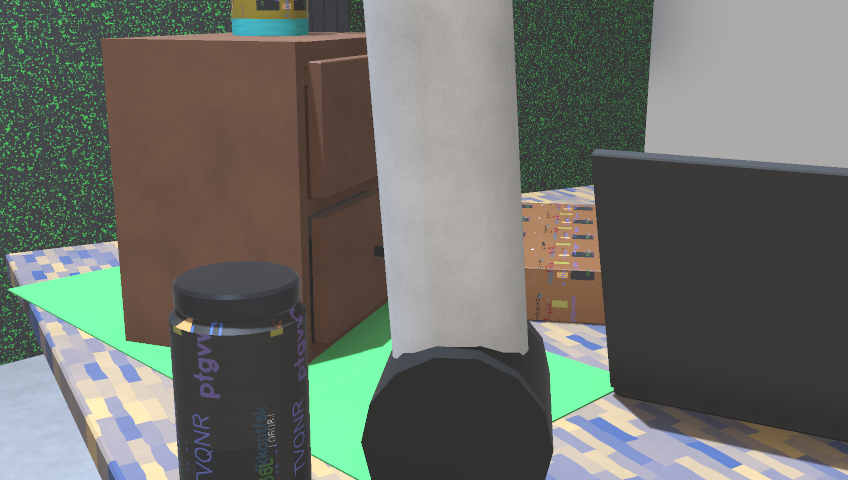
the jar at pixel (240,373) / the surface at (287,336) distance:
3.1 cm
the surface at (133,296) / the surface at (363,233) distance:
20.3 cm
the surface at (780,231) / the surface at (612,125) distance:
494.9 cm
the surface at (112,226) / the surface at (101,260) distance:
235.3 cm
